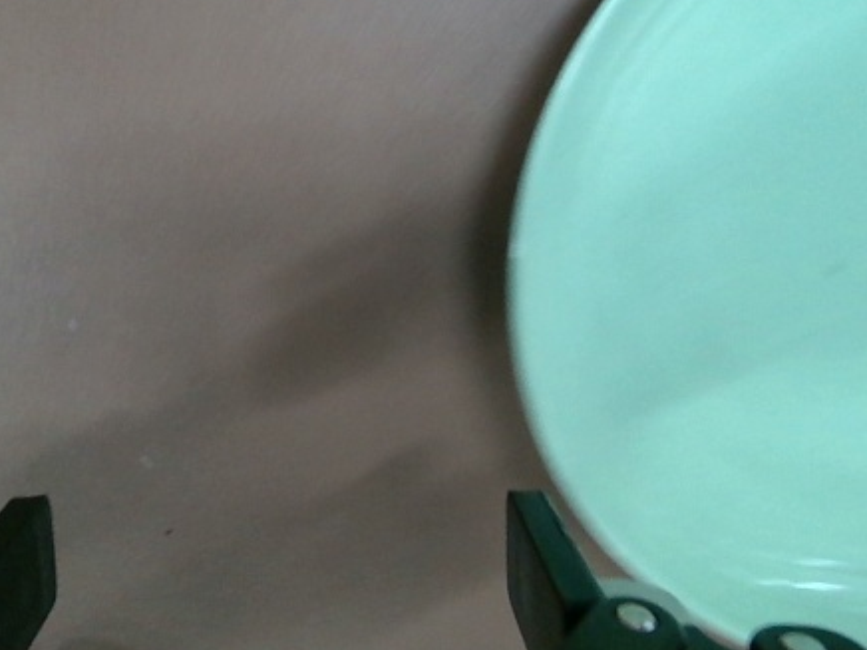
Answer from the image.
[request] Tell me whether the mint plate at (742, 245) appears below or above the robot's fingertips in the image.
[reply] above
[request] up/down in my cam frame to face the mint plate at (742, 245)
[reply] up
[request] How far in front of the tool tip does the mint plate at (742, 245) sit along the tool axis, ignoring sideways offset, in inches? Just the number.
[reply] 1.0
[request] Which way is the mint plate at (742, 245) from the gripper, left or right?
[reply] right
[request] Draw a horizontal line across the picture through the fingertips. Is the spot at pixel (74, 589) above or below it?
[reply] below
